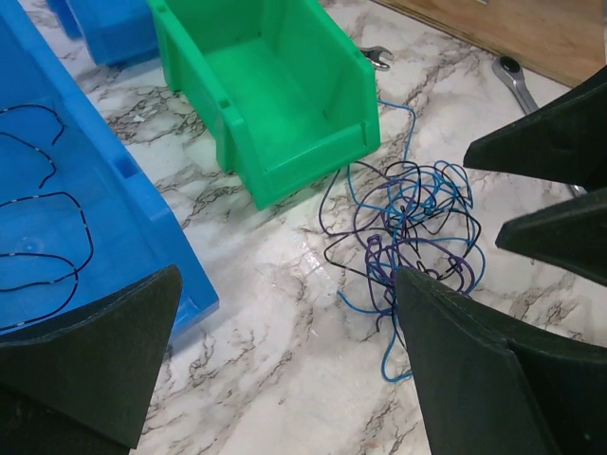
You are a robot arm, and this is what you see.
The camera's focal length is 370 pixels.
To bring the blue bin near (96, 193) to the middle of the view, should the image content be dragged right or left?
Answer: right
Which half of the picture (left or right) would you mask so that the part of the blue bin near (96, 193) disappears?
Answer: left
